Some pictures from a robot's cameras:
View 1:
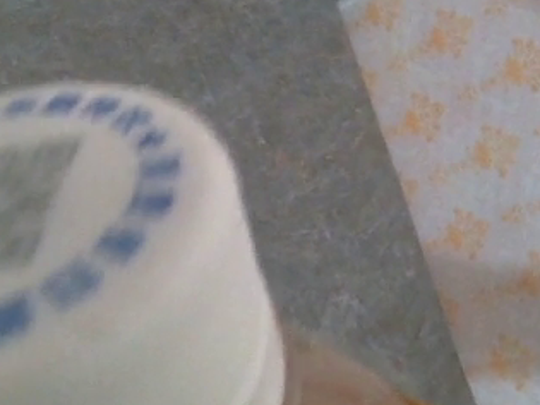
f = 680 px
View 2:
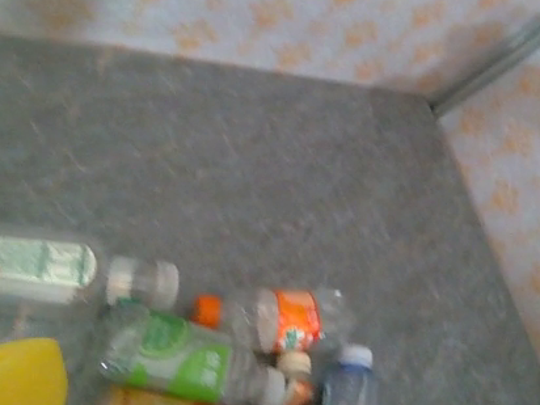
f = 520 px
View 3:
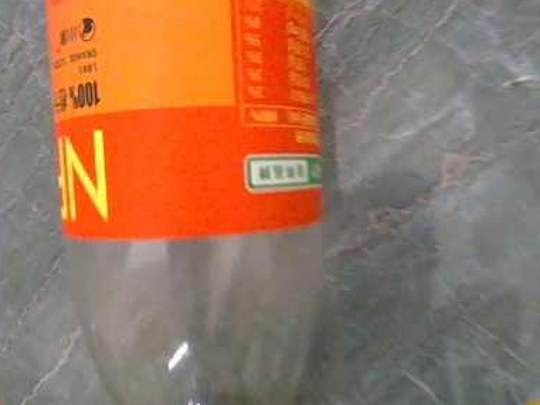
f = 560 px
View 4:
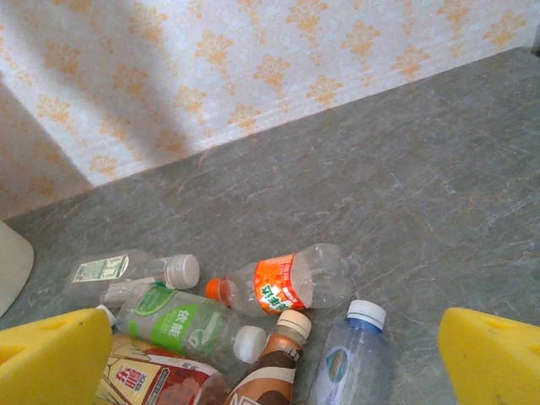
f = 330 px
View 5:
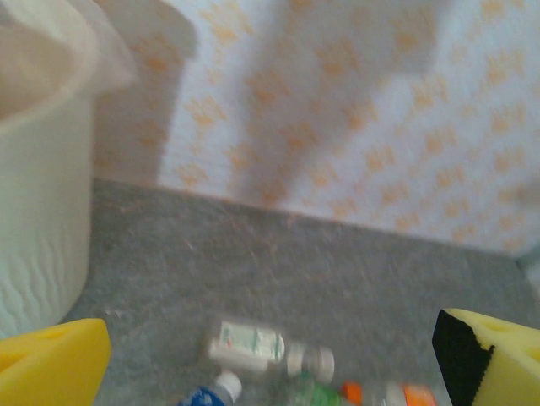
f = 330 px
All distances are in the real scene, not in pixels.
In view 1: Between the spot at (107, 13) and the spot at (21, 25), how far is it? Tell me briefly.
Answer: Just about 3.1 inches.
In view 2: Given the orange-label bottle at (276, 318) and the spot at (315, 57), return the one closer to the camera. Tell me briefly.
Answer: Closer: the orange-label bottle at (276, 318)
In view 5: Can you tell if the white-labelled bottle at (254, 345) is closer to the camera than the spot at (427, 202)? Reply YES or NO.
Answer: YES
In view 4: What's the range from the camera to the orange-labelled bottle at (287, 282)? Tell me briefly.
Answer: The depth is 12.2 inches.
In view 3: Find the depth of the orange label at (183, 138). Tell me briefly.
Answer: 3.9 inches.
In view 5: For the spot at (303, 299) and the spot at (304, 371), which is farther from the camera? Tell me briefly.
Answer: The more distant is the spot at (303, 299).
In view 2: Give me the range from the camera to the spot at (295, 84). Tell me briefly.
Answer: Depth: 27.6 inches.
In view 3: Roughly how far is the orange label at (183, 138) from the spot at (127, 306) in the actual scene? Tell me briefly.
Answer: Just about 1.4 inches.
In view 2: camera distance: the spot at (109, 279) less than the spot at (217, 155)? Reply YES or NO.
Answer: YES
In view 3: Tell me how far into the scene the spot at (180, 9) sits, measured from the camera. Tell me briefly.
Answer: Around 3.8 inches.
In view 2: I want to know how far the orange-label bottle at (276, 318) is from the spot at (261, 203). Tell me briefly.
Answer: Around 6.0 inches.
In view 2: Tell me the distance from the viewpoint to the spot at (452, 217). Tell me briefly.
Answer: Roughly 30.2 inches from the viewpoint.
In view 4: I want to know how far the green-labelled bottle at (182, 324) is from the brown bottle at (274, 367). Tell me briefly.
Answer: Close to 3.9 inches.
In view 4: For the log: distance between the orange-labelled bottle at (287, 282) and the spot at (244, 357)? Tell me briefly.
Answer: The distance is about 3.0 inches.
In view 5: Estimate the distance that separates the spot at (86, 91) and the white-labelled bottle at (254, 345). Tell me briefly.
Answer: Just about 12.0 inches.
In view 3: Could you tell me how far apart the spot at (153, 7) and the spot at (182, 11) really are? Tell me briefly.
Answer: They're about 0.2 inches apart.
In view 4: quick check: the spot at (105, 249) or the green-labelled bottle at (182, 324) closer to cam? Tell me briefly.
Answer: The green-labelled bottle at (182, 324) is nearer the lens.
